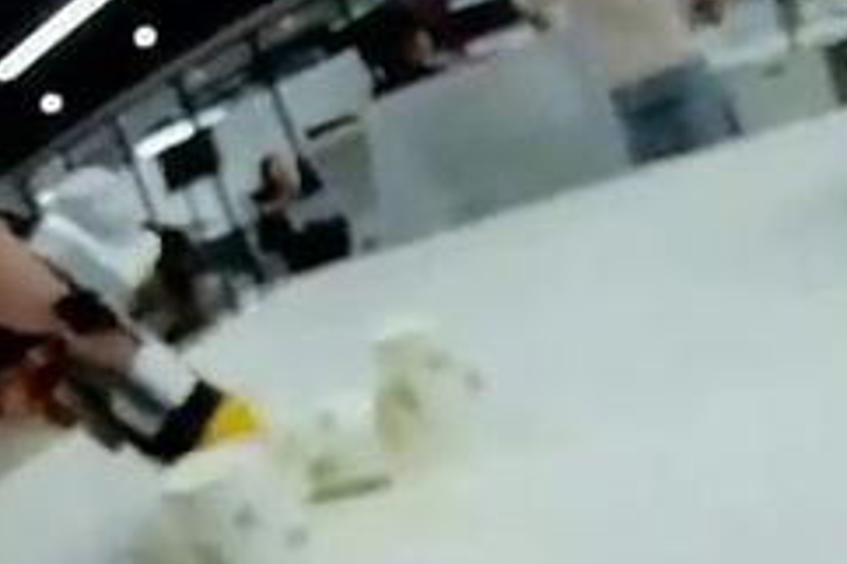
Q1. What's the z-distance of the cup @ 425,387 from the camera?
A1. 41.9 cm.

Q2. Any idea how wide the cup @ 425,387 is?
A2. 5.9 cm.

